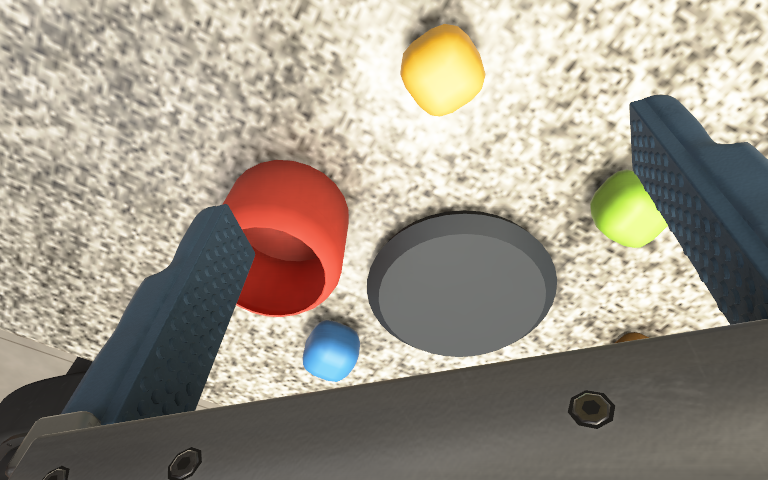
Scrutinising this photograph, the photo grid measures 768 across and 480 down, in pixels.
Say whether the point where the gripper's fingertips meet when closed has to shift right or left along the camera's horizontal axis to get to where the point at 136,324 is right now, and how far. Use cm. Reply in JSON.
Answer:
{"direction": "left", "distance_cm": 6.6}

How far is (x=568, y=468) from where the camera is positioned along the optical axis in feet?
0.181

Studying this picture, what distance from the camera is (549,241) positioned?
12.66 inches

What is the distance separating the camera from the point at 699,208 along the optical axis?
10.2 cm

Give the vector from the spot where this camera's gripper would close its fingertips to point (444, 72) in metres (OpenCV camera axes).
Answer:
(0.015, -0.056, 0.078)

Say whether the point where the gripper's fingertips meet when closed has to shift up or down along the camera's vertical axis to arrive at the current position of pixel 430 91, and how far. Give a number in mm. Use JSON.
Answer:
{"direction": "up", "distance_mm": 49}

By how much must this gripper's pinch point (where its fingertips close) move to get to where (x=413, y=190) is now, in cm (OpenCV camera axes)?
(0.6, -1.3, 15.2)

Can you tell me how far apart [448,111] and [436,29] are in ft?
0.115

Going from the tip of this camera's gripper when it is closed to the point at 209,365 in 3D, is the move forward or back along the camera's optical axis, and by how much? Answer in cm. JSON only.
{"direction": "back", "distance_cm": 2.0}

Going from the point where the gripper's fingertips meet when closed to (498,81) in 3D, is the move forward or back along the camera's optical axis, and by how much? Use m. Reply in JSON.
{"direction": "forward", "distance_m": 0.113}

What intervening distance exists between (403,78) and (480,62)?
0.034m

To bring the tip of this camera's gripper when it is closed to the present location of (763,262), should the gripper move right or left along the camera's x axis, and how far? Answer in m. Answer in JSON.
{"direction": "right", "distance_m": 0.048}

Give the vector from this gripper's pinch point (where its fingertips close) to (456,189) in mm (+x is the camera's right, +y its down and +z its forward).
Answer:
(30, -13, 150)

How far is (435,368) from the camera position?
39.3cm

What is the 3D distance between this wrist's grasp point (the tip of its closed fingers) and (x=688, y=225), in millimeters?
68

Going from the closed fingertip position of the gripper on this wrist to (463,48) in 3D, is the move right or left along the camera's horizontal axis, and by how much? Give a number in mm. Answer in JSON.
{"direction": "right", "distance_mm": 23}

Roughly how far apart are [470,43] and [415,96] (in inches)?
1.26

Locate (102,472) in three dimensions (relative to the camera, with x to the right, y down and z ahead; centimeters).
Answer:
(-3.8, 3.1, 7.4)

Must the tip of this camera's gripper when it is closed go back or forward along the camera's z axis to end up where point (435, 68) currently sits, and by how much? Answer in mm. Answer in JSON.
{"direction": "forward", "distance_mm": 77}

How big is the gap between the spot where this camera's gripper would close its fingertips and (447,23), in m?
0.131
